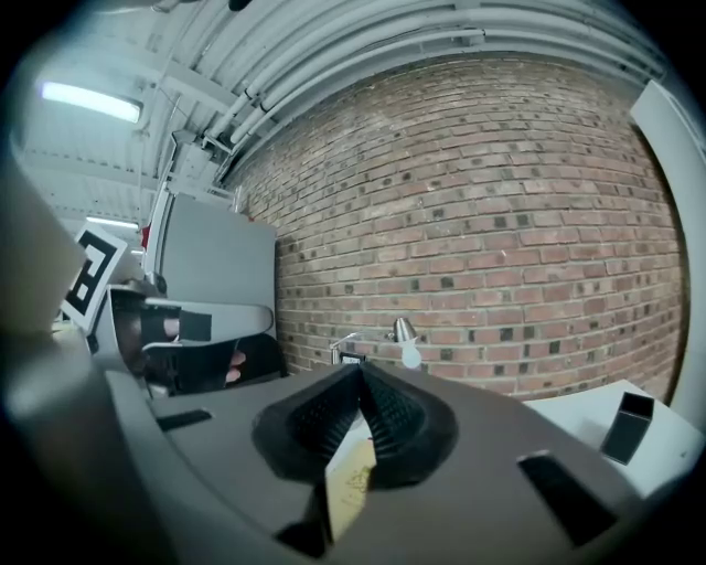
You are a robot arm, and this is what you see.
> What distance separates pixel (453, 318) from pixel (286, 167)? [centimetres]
Around 123.9 cm
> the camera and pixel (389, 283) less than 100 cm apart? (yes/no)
Yes
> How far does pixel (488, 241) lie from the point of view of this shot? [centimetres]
Around 43.2 cm
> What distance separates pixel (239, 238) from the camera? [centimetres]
Around 61.0 cm
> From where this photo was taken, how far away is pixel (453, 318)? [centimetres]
Around 47.3 cm
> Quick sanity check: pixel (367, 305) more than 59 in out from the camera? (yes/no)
No
